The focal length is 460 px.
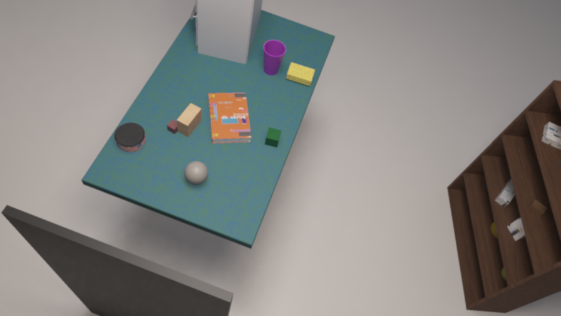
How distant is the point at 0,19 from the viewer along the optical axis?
246.7 centimetres

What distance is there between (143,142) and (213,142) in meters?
0.200

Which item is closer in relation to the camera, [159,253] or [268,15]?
[268,15]

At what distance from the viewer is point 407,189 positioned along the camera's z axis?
2.297 meters

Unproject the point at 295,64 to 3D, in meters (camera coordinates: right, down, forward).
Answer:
(0.052, -0.313, 1.564)

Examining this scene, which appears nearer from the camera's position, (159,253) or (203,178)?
(203,178)

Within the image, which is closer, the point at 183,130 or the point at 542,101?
the point at 183,130

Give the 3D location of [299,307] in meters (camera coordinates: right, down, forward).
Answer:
(0.079, 0.619, 1.928)

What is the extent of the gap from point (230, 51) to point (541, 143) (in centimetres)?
116.4

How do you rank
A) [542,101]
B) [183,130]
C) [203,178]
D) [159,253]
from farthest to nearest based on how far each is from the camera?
[159,253] > [542,101] > [183,130] > [203,178]

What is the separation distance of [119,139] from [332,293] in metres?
1.133

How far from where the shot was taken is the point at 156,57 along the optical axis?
248.6 centimetres

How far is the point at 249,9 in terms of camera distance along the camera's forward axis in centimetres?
137.5

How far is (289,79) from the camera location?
1559mm

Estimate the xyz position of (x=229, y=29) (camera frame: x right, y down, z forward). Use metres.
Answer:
(-0.160, -0.401, 1.457)

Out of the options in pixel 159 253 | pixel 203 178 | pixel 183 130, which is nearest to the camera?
pixel 203 178

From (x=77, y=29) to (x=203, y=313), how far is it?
6.435 feet

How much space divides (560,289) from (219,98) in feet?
4.666

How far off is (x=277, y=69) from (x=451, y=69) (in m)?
1.608

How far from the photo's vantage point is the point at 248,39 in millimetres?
1483

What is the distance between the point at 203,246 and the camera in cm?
200.1

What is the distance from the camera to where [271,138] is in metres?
1.391

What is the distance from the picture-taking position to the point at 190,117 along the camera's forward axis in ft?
4.461
